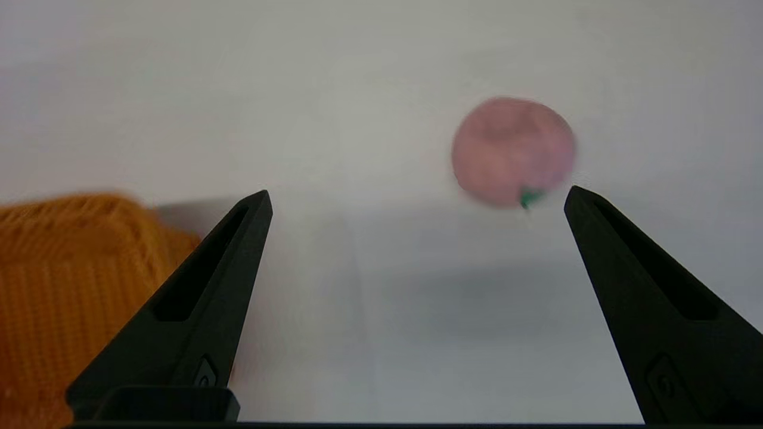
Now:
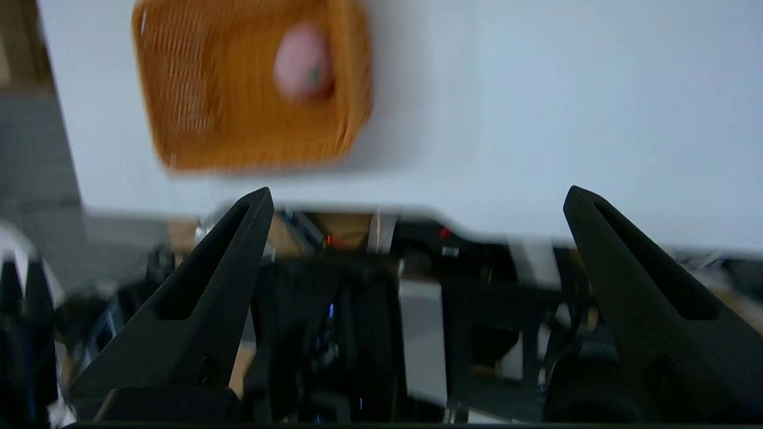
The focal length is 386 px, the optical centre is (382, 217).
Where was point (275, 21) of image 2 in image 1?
[66, 246]
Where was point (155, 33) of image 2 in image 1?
out of view
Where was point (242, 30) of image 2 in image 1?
[6, 255]
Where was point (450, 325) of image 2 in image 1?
out of view
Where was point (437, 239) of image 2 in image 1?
out of view
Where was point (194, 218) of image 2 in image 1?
out of view
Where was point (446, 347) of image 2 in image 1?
out of view
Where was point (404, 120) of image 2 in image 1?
[277, 387]
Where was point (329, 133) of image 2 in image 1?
out of view
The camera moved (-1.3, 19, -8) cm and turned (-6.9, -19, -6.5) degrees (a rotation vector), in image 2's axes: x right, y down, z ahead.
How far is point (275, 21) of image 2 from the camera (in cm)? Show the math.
In image 1: (66, 246)
Lens distortion: small
Corrected for the turn = (66, 246) rotated by (6.9, 19, 6.5) degrees = (240, 175)
Shift in y = 175 - 21 = 154 px
Pixels from centre = 175 - 217 = -42 px
Depth = (focal length × move down - pixels from centre × move ahead) / shift = (386 × 19 - (-42) × (-8)) / 154 = (7334 - 336) / 154 = 6998 / 154 = 45.4 cm
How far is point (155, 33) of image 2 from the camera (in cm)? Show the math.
In image 1: out of view, so can't triangulate
Depth ≈ 45.0 cm
